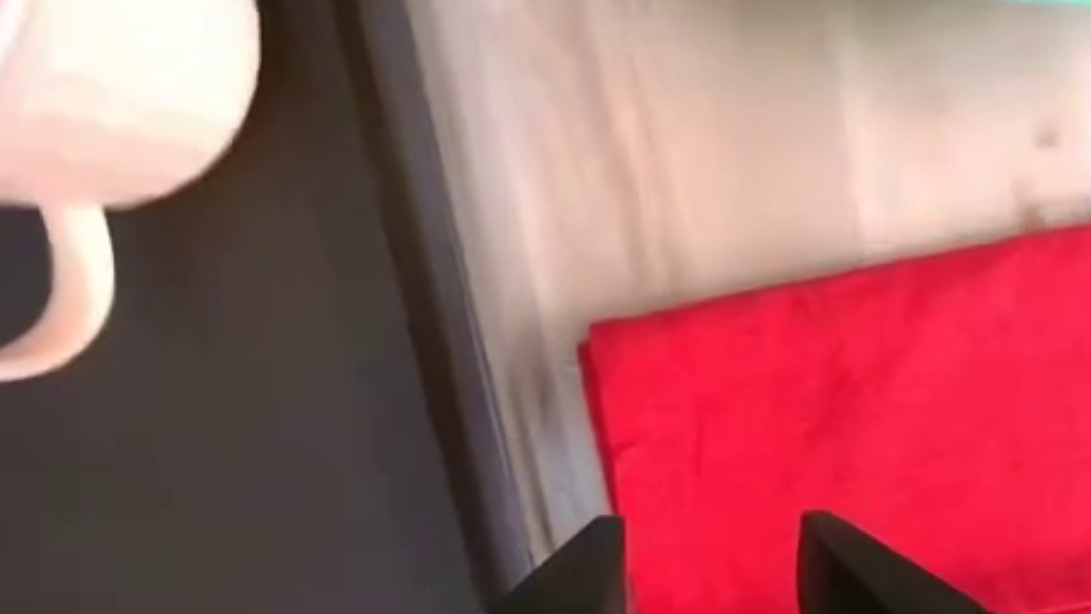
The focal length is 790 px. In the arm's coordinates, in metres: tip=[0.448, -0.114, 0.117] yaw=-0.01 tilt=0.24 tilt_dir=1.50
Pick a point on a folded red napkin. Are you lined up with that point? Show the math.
Folded red napkin: pixel (1007, 409)
Spot straight below the gripper: (670, 437)
Offset right in the image ≈ 0.093 m
Offset up in the image ≈ 0.007 m
Image right, in the arm's axes = (cos(yaw), sin(yaw)) = (cos(-0.01), sin(-0.01)) = (1.000, -0.010)
Image up, in the arm's axes = (-sin(yaw), cos(yaw)) = (0.010, 1.000)
Move = offset right · image right + offset up · image up = 0.093 · (1.000, -0.010) + 0.007 · (0.010, 1.000) = (0.093, 0.006) m
Goal = tip + move = (0.448, -0.114) + (0.093, 0.006) = (0.541, -0.108) m
Length of the move = √(0.093² + 0.006²) = 0.093 m
Lined up (within 0.02 m)? 0.093 ≥ 0.02, so no
